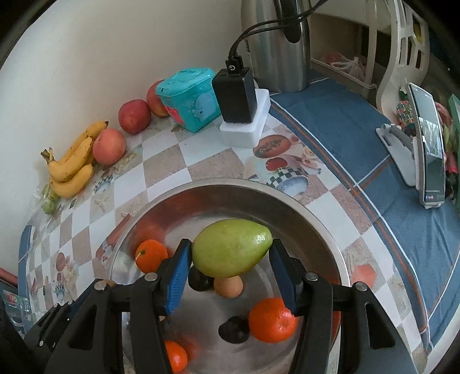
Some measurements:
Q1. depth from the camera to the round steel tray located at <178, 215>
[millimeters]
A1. About 188 millimeters.

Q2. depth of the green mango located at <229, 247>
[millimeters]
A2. About 101 millimeters.

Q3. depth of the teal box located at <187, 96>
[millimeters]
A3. About 213 millimeters.

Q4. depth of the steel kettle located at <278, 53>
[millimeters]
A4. About 231 millimeters.

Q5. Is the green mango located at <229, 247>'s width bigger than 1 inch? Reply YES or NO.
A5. YES

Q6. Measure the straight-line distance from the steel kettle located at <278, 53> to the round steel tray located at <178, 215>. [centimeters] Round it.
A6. Roughly 32 centimeters.

